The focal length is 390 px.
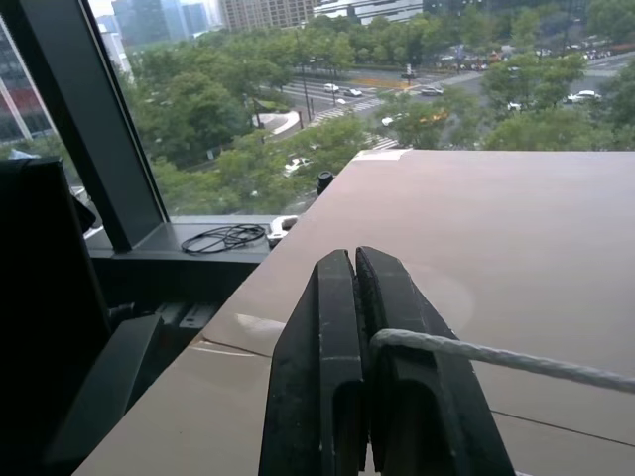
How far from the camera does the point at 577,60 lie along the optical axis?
985 millimetres

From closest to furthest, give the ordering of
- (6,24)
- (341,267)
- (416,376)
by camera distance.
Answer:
(416,376) < (341,267) < (6,24)

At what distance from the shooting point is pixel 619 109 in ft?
3.04

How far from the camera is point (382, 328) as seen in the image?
65 mm

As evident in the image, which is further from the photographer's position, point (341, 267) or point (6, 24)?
point (6, 24)

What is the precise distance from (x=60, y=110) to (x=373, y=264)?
4.286ft

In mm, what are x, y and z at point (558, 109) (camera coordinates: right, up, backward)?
(651, 354, -1049)

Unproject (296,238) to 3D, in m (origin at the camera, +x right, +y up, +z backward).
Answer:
(-0.028, 0.001, -0.509)

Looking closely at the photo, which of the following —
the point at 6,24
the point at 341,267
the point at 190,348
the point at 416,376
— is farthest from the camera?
the point at 6,24

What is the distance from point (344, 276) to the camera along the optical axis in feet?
0.27

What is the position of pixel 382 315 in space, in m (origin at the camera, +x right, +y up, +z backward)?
(0.011, -0.013, -0.067)

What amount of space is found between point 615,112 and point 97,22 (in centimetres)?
144.7

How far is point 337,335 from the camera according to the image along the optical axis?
6.5 centimetres

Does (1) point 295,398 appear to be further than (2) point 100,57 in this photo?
No

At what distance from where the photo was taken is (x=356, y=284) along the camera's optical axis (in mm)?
84

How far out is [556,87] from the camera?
1.04m

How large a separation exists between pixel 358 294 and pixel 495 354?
0.03 metres

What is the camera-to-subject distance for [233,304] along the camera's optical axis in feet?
1.31

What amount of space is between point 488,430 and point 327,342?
0.03m

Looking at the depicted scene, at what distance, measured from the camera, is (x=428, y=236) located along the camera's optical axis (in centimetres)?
45.2

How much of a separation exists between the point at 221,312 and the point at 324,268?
1.075 ft

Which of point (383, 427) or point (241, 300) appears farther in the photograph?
point (241, 300)

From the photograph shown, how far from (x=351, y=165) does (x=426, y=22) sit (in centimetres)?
64.5
